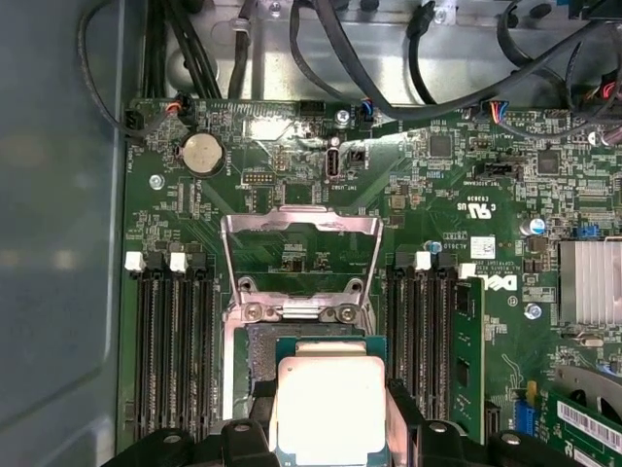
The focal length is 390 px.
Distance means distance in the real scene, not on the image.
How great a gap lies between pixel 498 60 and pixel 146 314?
0.774 ft

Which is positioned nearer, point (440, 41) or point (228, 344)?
point (228, 344)

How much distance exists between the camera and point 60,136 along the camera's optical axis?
0.15 m

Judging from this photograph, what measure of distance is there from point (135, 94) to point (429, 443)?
208 mm

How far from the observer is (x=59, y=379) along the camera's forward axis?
148 mm

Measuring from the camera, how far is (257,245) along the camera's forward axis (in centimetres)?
19.6

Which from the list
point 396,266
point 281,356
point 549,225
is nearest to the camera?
point 281,356

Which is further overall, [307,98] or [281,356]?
[307,98]

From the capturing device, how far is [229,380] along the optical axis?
19.0cm

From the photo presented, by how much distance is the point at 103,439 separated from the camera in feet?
0.61

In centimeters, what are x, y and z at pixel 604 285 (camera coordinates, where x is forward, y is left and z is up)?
(18.9, -14.6, -2.4)

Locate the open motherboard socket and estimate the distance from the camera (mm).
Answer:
(259, 351), 189 mm

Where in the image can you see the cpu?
(330, 403)

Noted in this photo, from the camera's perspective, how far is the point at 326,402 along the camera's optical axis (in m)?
0.14

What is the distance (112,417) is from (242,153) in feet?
0.48

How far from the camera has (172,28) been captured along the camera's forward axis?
0.21m

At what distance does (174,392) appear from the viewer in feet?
0.62

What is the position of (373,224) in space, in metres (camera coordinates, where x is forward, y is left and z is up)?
(0.146, -0.024, 0.005)

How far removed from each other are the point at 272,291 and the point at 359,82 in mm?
106
